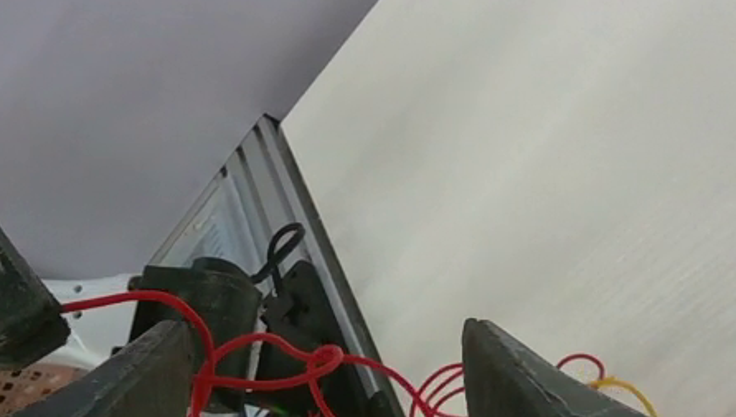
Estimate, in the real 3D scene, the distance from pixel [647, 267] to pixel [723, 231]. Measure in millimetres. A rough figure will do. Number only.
39
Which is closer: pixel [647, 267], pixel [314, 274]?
pixel [647, 267]
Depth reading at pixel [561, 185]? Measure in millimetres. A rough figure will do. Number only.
430
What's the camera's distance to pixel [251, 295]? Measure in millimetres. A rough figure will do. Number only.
439
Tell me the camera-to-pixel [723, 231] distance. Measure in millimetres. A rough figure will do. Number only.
350
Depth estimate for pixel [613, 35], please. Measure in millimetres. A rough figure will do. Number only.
446
